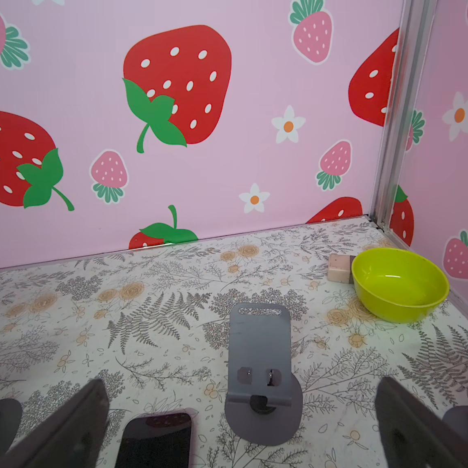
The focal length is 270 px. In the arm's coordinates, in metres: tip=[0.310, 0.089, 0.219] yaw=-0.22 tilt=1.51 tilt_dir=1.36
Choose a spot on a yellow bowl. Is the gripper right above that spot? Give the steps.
Yellow bowl: at (402, 286)
Spot straight below the gripper: below the image
Gap right in the image ~ 0.218 m
Gap up in the image ~ 0.252 m
Image right, in the arm's axes = (cos(yaw), sin(yaw)) = (cos(-0.22), sin(-0.22)) = (0.976, -0.218)
Image up, in the arm's axes = (-sin(yaw), cos(yaw)) = (0.218, 0.976)
Move = gap right * image right + gap up * image up = 0.218 * (0.976, -0.218) + 0.252 * (0.218, 0.976) = (0.268, 0.198) m
Target = tip + move = (0.310, 0.089) + (0.268, 0.198) = (0.578, 0.287) m
Distance to move = sqrt(0.268**2 + 0.198**2) = 0.333 m
Lined up (within 0.02 m)? 0.333 >= 0.02, so no
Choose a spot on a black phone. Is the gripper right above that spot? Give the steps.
Black phone: at (152, 461)
Spot straight below the gripper: below the image
Gap right in the image ~ -0.102 m
Gap up in the image ~ 0.067 m
Image right, in the arm's axes = (cos(yaw), sin(yaw)) = (cos(-0.22), sin(-0.22)) = (0.976, -0.218)
Image up, in the arm's axes = (-sin(yaw), cos(yaw)) = (0.218, 0.976)
Move = gap right * image right + gap up * image up = -0.102 * (0.976, -0.218) + 0.067 * (0.218, 0.976) = (-0.085, 0.088) m
Target = tip + move = (0.310, 0.089) + (-0.085, 0.088) = (0.225, 0.177) m
Distance to move = sqrt((-0.085)**2 + 0.088**2) = 0.122 m
Lined up (within 0.02 m)? 0.122 >= 0.02, so no
